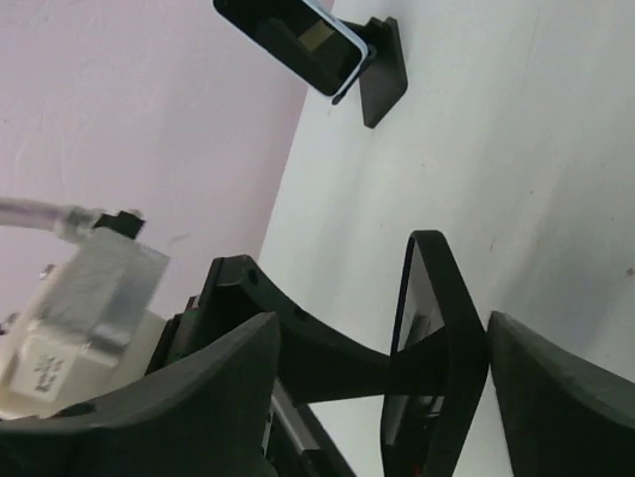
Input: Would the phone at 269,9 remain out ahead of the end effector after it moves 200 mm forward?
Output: yes
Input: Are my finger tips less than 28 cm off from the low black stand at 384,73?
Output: no
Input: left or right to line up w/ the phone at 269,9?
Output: left
